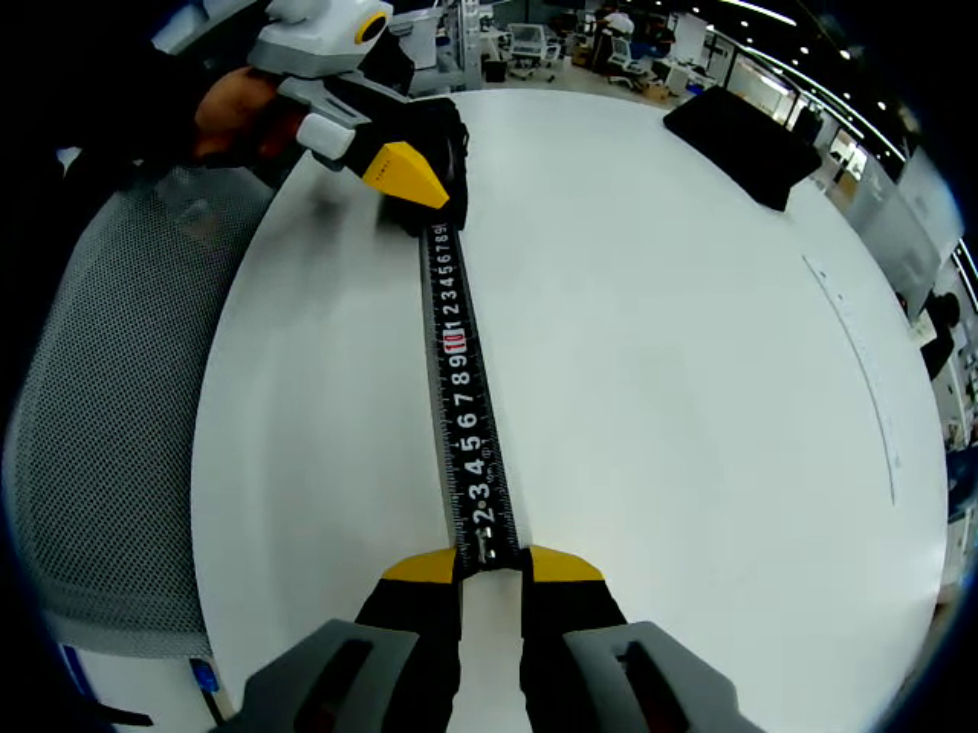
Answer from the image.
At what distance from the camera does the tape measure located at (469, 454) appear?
roughly 11.9cm
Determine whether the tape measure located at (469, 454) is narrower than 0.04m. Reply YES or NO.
YES
